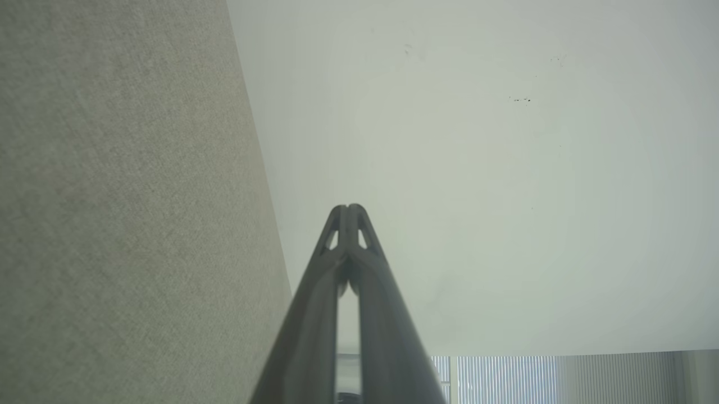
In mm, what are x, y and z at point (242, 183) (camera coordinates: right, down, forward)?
(-129, -9, 304)

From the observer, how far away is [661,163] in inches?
24.35

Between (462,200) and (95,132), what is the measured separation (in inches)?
28.17

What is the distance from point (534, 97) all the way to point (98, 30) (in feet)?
2.205

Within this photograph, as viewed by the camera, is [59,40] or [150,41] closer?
[59,40]

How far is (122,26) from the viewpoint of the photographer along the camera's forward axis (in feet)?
0.493

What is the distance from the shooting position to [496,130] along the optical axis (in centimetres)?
60.9

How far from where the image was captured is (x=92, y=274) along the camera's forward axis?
137 millimetres

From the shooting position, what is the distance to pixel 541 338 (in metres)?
1.003

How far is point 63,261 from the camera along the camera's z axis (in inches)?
4.83

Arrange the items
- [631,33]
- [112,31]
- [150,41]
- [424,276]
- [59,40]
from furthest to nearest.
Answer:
[424,276]
[631,33]
[150,41]
[112,31]
[59,40]

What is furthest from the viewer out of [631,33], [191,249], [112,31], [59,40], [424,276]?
[424,276]

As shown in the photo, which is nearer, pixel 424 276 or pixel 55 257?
pixel 55 257

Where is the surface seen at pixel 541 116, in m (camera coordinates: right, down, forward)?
(0.397, -0.165, 0.586)

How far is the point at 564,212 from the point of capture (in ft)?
2.376

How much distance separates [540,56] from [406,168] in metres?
0.347

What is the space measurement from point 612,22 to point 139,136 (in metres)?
0.738

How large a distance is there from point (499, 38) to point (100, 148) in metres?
0.604

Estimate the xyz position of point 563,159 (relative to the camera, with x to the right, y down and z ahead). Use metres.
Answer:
(0.489, -0.078, 0.640)

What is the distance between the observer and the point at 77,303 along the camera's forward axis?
129 mm

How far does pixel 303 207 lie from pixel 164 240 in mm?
559

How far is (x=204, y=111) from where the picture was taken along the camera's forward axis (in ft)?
0.766

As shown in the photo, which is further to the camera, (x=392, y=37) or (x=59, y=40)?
(x=392, y=37)
